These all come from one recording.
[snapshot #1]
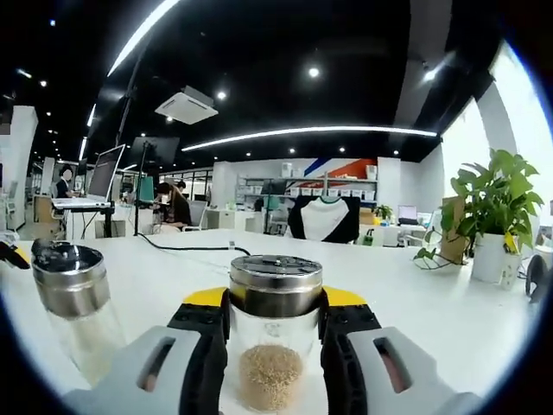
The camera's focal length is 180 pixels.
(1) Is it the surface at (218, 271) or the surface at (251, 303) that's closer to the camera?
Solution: the surface at (251, 303)
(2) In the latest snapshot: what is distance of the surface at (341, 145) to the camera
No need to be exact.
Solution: about 4.7 metres
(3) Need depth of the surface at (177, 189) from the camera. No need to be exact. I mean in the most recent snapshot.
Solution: about 2.1 metres
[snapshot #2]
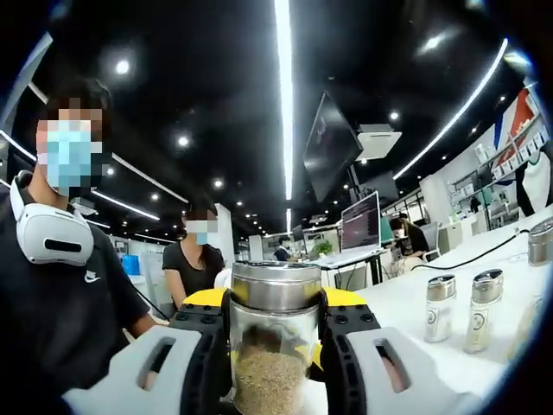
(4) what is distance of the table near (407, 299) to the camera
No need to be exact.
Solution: about 0.3 metres
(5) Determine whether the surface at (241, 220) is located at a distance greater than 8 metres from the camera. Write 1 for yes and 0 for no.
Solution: 0
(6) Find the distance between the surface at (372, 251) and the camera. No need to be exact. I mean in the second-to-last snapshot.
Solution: about 0.7 metres
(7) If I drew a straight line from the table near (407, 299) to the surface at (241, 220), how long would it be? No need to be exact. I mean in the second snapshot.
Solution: about 6.5 metres
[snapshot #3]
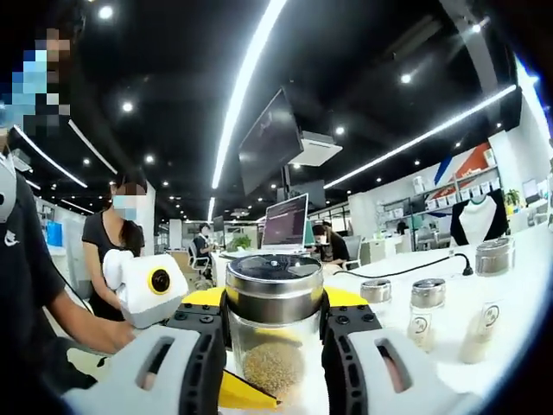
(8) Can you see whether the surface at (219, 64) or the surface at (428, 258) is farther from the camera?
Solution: the surface at (219, 64)
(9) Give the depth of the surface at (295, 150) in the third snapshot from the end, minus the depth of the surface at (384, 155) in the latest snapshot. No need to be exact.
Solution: 1.9 metres
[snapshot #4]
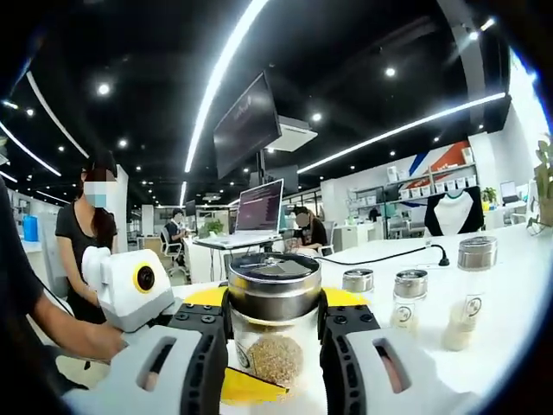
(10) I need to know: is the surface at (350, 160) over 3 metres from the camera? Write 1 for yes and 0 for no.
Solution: 1
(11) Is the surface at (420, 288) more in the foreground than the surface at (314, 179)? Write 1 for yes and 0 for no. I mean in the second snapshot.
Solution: 1
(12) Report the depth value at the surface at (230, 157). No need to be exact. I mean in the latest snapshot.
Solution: about 0.9 metres
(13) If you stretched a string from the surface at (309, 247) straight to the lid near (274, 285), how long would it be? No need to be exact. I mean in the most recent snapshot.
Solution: about 2.2 metres
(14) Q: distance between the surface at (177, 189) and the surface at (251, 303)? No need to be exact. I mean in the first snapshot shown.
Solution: about 2.4 metres
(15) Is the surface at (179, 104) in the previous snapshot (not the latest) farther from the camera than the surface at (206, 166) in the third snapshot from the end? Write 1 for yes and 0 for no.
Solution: 0
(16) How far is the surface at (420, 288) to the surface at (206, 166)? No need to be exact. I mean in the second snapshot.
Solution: about 3.9 metres
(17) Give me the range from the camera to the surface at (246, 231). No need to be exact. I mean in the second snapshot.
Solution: about 6.4 metres
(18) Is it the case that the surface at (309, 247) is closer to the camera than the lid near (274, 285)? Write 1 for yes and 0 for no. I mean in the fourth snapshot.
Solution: 0
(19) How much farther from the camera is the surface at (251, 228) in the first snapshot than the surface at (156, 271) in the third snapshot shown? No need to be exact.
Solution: 3.8 metres
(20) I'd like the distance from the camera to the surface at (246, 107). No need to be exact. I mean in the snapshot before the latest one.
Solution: about 2.6 metres
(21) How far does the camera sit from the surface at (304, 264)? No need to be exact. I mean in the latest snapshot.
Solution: about 0.1 metres
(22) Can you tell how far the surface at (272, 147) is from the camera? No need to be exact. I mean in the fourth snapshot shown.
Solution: about 3.6 metres
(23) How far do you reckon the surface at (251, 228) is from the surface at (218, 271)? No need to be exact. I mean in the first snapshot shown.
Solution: about 3.6 metres
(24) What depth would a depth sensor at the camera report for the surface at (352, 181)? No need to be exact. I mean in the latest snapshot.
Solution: about 5.4 metres
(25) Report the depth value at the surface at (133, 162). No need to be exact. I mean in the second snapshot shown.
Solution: about 2.9 metres
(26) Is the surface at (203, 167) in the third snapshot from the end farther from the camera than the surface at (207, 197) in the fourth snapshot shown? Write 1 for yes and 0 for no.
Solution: 0
